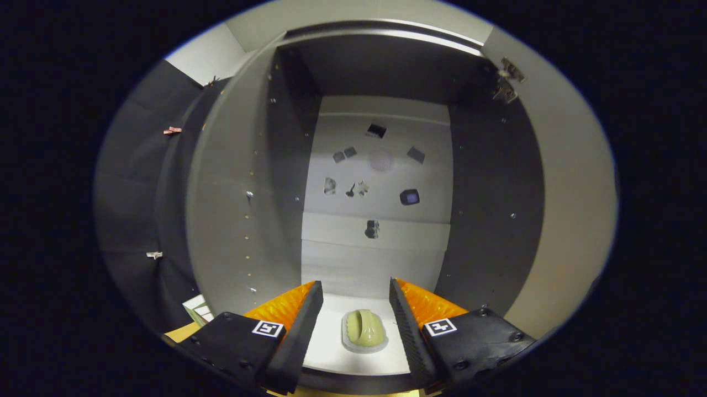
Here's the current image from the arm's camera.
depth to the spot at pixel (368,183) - 419 mm
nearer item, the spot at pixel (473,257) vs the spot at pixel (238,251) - The spot at pixel (238,251)
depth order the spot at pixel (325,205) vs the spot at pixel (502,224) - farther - The spot at pixel (325,205)
